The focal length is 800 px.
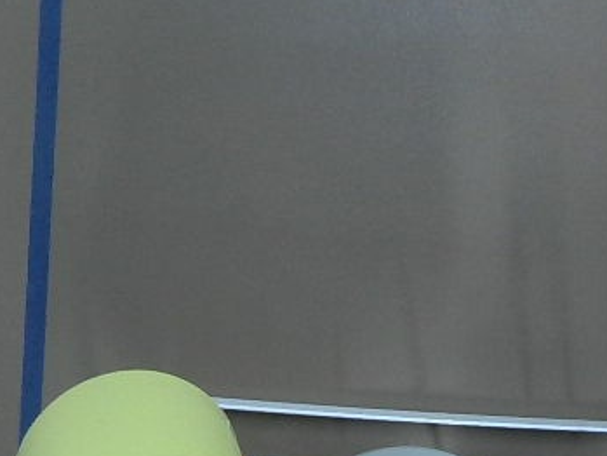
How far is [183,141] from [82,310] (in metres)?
0.089

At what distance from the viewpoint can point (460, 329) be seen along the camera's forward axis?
1.138ft

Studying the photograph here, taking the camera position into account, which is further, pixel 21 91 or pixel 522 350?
pixel 21 91

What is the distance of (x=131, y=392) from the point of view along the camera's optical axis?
9.02 inches

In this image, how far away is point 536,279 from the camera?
344mm

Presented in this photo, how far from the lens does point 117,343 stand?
1.188ft

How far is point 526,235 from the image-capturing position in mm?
345

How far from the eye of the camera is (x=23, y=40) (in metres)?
0.370

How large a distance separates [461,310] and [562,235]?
0.054 metres

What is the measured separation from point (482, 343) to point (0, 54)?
0.250 metres

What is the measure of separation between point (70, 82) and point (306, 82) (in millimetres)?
106

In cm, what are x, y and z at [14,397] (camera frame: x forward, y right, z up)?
(36.6, -13.2, -7.8)

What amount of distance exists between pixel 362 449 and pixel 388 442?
0.039 feet

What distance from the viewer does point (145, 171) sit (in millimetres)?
363

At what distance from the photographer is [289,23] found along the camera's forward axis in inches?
14.08

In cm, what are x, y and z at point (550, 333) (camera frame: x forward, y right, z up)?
(34.3, 10.7, -4.5)

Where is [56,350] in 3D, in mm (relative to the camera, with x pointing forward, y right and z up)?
(365, -112, -56)

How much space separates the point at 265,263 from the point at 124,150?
0.081 meters

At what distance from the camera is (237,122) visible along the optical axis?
0.359 metres

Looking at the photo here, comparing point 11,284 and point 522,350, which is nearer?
point 522,350
